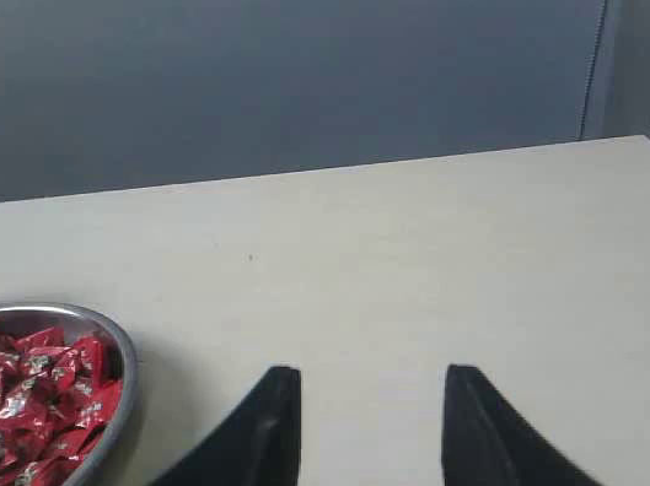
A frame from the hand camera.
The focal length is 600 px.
Would the hand remain short of the steel bowl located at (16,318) following a 70 cm forward move along its axis?
A. No
B. Yes
Answer: A
Left or right: where is the steel bowl relative to the jaws?
A. right
B. left
Answer: B
